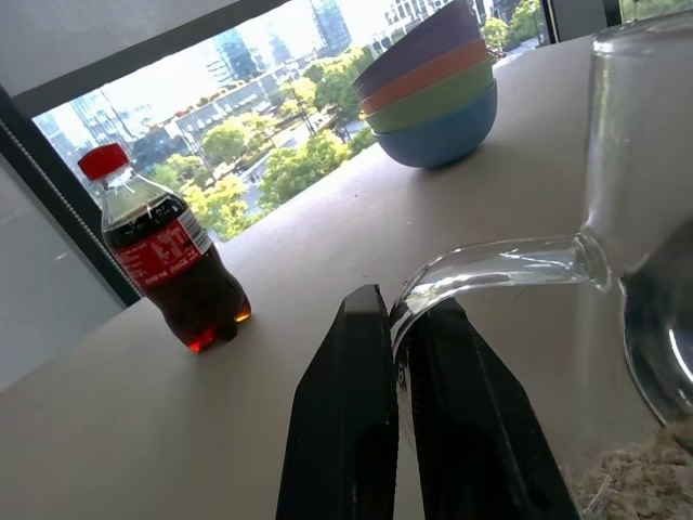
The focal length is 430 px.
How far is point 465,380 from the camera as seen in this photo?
0.217 ft

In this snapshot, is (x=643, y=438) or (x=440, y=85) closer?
(x=643, y=438)

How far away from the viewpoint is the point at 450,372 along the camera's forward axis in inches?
2.64

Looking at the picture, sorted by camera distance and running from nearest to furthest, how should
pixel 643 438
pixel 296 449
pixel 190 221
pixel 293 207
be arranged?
pixel 296 449
pixel 643 438
pixel 190 221
pixel 293 207

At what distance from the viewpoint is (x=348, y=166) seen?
1.916 feet

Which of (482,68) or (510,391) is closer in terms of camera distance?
(510,391)

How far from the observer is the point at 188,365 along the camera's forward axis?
0.322m

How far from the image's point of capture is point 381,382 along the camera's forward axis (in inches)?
2.55

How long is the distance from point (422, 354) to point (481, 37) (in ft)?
1.209

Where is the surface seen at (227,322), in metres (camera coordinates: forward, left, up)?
(0.315, 0.089, -0.044)

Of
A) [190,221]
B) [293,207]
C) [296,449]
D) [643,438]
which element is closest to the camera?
[296,449]

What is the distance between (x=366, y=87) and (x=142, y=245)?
0.734 ft

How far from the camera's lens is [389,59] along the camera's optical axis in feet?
1.129

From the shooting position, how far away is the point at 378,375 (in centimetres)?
6.6

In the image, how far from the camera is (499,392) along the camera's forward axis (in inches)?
2.58

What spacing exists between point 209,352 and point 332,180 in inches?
12.12

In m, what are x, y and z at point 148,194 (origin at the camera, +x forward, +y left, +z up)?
(0.283, 0.133, 0.045)

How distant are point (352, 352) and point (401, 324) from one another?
1.4cm

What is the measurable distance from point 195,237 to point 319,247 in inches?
4.99

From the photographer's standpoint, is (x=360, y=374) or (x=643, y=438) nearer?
(x=360, y=374)

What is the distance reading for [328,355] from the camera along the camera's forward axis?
72 millimetres

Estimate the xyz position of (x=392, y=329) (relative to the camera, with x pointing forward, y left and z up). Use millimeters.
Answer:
(80, -8, -13)

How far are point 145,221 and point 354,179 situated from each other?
0.952 feet
